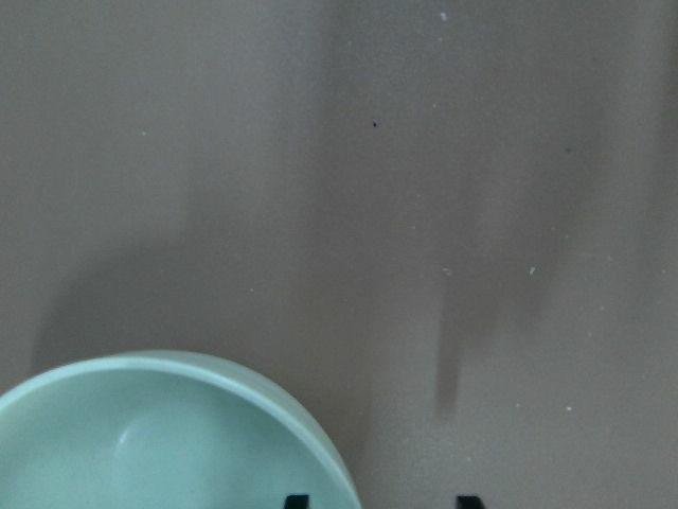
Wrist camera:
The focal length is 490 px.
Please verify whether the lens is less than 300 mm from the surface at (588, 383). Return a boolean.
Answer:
true
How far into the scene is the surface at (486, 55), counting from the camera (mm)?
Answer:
Its depth is about 172 mm.
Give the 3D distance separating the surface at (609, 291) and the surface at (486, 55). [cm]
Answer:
I'd say 9.6 cm.
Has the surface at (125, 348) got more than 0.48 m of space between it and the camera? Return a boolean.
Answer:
false
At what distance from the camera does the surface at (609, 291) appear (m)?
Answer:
That's 0.180 m.
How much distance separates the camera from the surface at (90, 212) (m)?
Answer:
Depth: 0.187 m.
